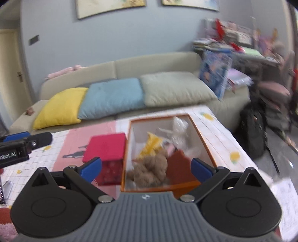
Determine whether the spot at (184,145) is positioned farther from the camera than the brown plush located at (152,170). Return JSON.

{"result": true}

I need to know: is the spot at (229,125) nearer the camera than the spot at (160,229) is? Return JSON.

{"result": false}

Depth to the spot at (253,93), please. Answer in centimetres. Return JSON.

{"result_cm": 165.2}

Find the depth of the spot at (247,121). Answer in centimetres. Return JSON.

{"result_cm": 75.4}

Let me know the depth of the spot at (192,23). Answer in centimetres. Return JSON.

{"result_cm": 132.2}

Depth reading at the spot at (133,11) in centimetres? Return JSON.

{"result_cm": 118.9}

